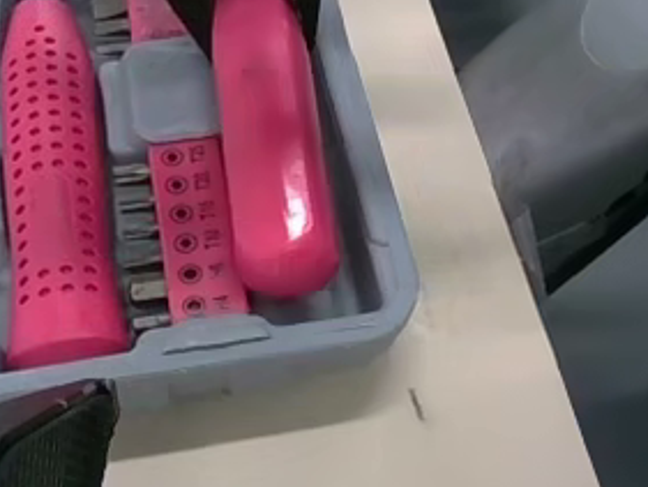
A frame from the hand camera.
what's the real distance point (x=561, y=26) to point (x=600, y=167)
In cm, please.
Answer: approx 6.4 cm
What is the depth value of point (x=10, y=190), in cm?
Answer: Looks like 20.7 cm.
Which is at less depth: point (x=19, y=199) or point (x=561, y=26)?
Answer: Point (x=19, y=199) is nearer the lens.
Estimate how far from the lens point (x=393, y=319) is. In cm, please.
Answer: Estimated at 18.2 cm.
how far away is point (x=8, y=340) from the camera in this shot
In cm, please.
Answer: That's 18.8 cm.
